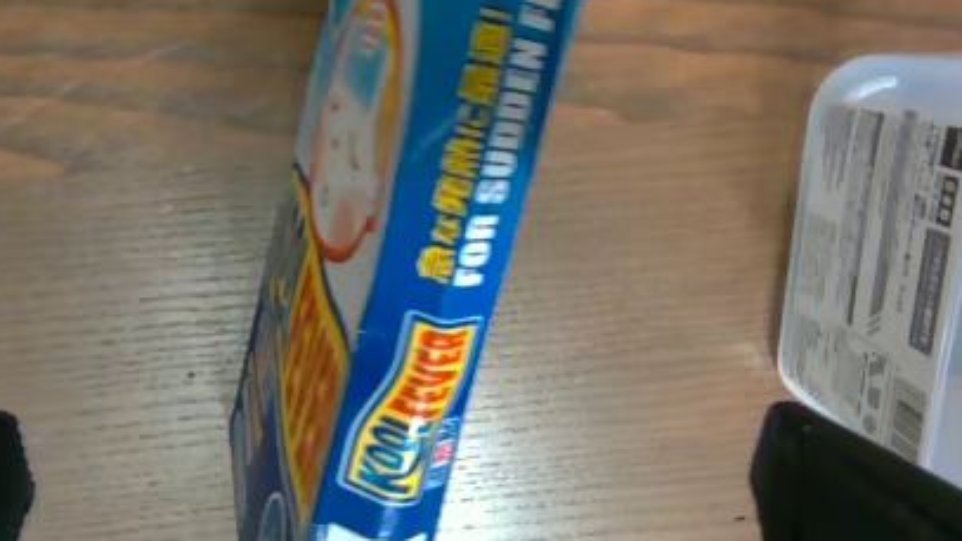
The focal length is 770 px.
Should the hand be moved left or right to match up with the container at (951, 336)?
Answer:
right
How far forward until the jaws are level with the container at (951, 336) in m? Leave out the unit.
Answer:
0.076
